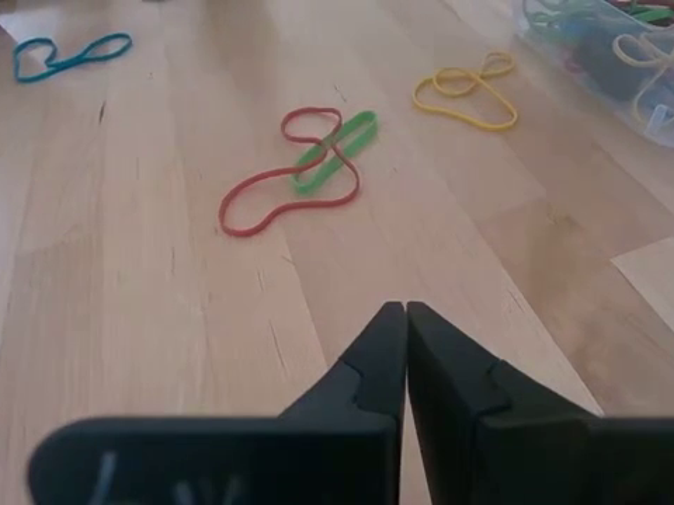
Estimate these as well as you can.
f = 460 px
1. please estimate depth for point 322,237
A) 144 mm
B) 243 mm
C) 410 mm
B
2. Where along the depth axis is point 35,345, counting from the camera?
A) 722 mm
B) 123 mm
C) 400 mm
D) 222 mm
D
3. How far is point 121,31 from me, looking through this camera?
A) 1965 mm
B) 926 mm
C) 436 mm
C
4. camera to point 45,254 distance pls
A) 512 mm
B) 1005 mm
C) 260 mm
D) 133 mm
C
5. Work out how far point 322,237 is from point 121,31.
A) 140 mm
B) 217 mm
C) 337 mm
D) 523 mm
C
